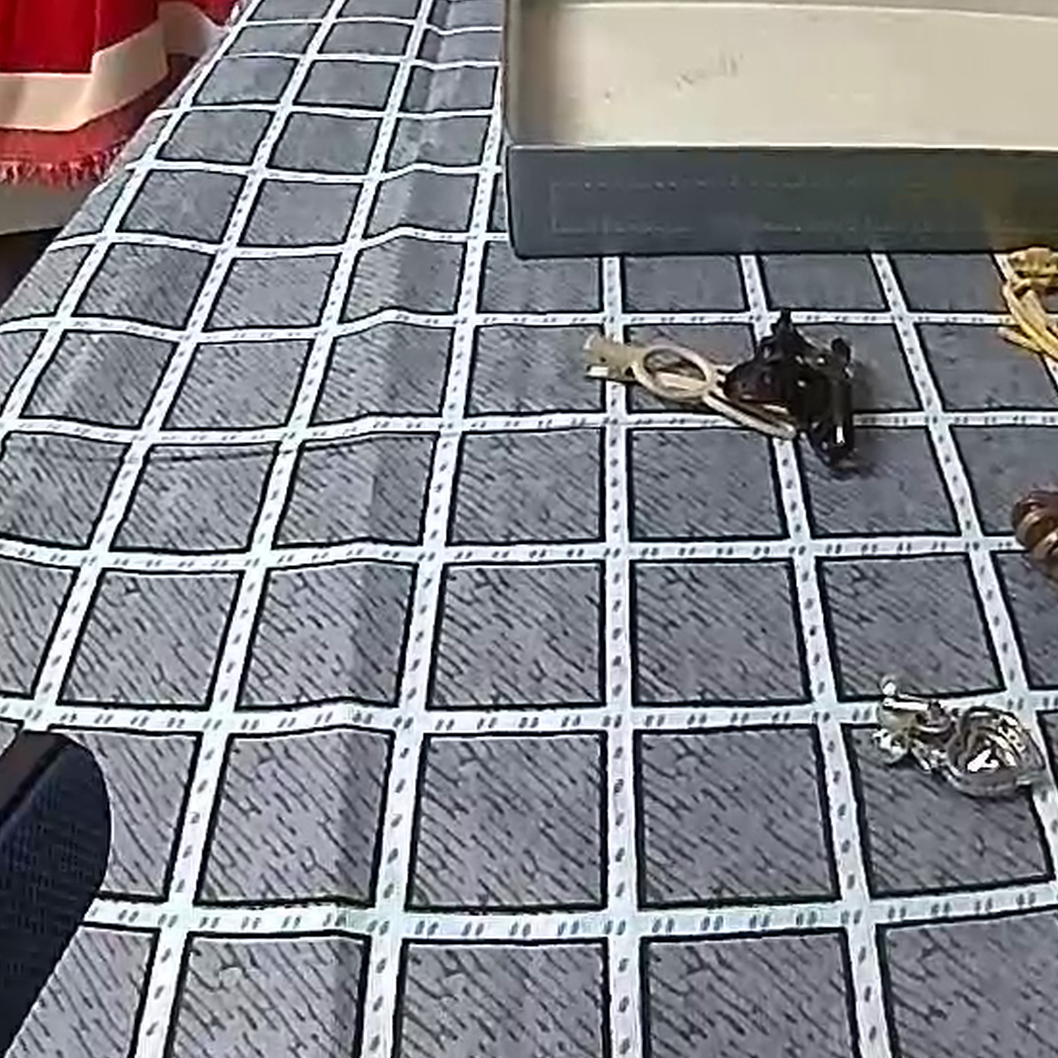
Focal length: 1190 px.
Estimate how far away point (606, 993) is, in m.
0.173
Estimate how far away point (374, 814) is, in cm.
20.0
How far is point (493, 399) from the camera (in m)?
0.290
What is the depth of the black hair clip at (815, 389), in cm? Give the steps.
True size ≈ 2.9 cm
Opposite edges: (754, 349), (855, 415)
Size in the image = √((855 - 754)² + (415 - 349)²) = 121 px
Distance from the camera = focal length × true size / size in the image = 1190 × 2.9 / 121 = 28.5 cm
